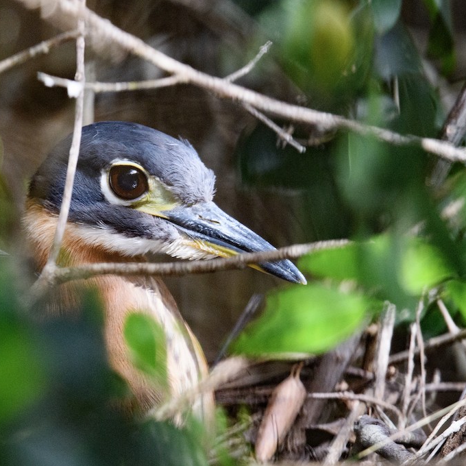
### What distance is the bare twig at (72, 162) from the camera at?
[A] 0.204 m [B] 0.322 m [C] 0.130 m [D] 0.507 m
B

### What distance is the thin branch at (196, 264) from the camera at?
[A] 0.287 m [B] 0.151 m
A

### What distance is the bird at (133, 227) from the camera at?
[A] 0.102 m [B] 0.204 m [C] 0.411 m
C

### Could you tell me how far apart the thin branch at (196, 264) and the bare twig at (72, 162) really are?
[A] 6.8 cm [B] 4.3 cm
A

